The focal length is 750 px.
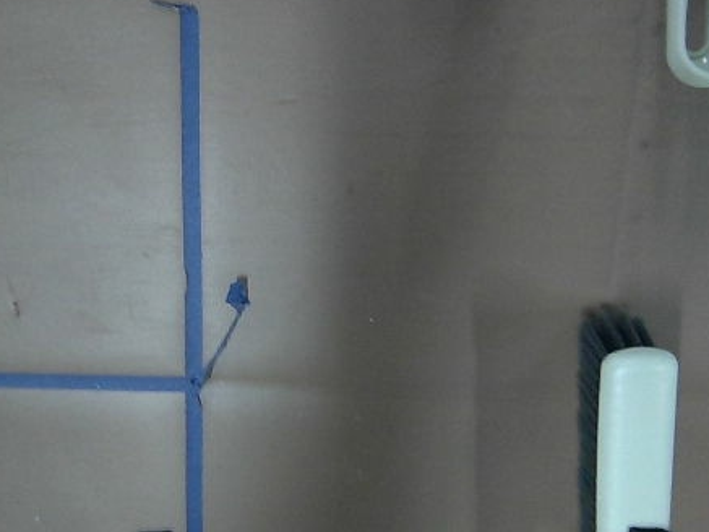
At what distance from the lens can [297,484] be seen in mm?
457

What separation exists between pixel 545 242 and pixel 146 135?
228 mm

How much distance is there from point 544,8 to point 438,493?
11.20 inches

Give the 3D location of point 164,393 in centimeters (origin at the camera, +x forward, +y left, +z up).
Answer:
(44.4, 11.3, -7.6)

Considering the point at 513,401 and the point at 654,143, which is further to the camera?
the point at 513,401

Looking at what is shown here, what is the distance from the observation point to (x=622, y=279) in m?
0.427

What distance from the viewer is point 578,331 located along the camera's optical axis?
434mm

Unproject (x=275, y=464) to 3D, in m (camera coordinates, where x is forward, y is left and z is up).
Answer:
(0.454, 0.048, -0.121)

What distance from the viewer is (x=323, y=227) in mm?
422

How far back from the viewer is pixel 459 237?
0.422 metres

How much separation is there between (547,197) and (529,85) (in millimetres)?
61

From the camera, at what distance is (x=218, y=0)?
1.298 feet

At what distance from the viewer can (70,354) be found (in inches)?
17.30

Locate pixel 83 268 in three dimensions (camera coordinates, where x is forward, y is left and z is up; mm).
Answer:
(428, 155, -1)

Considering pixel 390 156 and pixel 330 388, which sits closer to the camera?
pixel 390 156

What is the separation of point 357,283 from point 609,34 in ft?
0.619

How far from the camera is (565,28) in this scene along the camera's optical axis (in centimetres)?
39.8

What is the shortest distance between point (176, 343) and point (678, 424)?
0.301 m

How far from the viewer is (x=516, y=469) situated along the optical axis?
17.85 inches

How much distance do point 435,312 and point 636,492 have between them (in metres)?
0.142

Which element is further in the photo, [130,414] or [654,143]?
[130,414]
